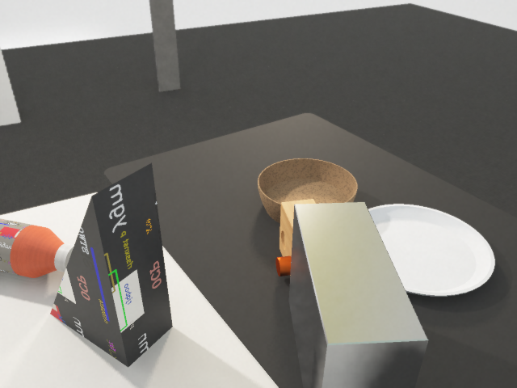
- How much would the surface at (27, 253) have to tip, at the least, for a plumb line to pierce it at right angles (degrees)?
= 57
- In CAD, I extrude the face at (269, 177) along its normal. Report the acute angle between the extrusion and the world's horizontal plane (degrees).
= 13
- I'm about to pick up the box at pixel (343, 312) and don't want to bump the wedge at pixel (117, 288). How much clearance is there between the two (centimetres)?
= 12
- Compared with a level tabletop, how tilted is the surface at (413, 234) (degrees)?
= 0
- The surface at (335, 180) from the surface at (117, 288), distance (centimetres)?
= 38
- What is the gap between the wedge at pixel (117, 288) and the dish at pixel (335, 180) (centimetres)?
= 19
